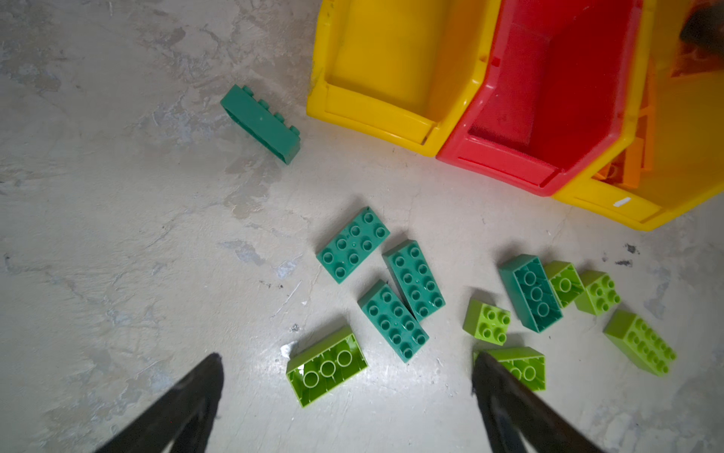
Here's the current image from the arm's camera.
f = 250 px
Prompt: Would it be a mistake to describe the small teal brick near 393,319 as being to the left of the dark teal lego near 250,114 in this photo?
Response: yes

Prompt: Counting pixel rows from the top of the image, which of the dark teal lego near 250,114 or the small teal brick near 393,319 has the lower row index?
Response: the dark teal lego

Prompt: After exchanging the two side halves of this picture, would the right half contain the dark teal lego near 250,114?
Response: yes

